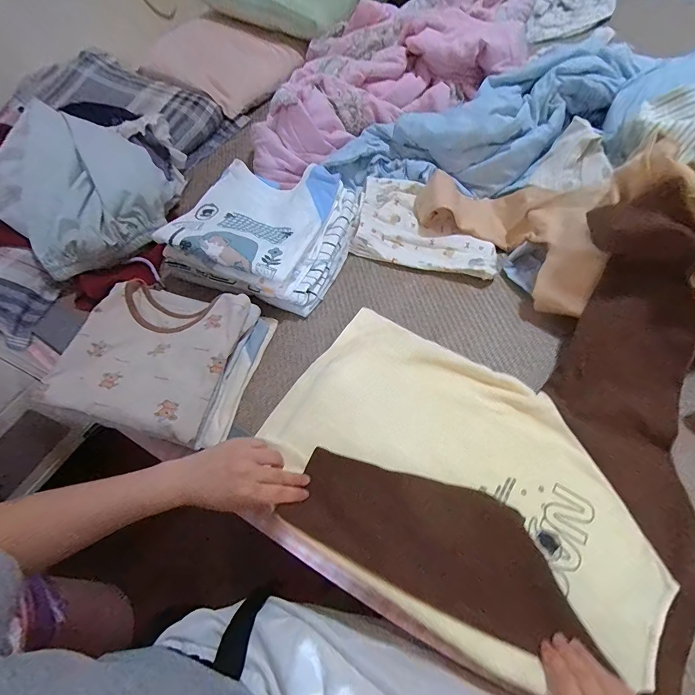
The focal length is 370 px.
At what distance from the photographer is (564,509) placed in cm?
41.2

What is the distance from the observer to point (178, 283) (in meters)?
0.693

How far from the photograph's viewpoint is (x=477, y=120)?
24.93 inches

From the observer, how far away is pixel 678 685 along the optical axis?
0.323 metres

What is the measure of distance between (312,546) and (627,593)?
0.318 metres

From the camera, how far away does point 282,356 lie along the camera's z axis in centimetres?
56.0

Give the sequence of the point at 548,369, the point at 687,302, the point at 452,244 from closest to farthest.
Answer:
the point at 687,302, the point at 548,369, the point at 452,244

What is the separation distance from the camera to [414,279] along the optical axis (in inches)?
25.00

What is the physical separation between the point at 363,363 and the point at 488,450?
19.5 cm

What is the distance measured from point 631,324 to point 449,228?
323 millimetres

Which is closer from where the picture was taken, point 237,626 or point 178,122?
point 237,626

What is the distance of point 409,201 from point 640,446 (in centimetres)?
50.8

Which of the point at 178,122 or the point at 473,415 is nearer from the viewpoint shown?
the point at 473,415

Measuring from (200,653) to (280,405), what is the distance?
0.936ft

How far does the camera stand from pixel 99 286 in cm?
67.4

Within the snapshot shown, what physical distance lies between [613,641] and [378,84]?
3.283 feet

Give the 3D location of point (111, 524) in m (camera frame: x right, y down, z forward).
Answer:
(-0.232, 0.174, 0.367)

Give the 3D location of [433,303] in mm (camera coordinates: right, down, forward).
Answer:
(139, -71, 598)

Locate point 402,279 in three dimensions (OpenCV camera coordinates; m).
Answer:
(0.095, -0.117, 0.638)

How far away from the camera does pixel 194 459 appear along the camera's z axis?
1.357 feet

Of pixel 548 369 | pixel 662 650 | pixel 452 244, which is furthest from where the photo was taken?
pixel 452 244

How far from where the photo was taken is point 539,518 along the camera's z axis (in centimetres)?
40.7

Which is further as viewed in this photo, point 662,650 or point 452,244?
point 452,244
